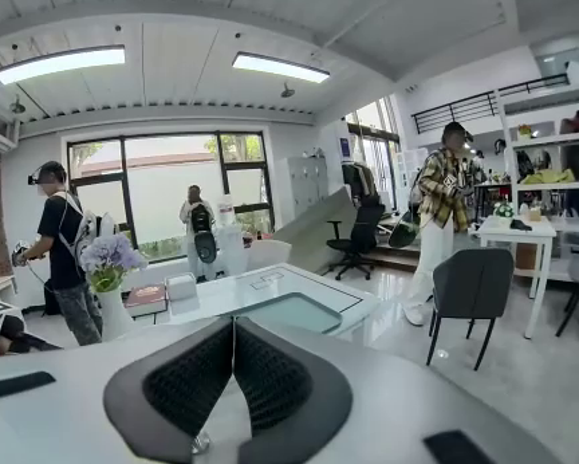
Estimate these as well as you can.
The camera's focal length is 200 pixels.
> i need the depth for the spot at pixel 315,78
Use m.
2.147
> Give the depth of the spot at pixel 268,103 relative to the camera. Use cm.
335.8
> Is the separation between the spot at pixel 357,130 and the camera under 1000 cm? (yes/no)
yes
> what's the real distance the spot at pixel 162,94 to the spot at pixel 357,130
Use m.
5.105
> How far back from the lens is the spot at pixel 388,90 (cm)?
287.5
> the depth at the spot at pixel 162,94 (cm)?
216.3
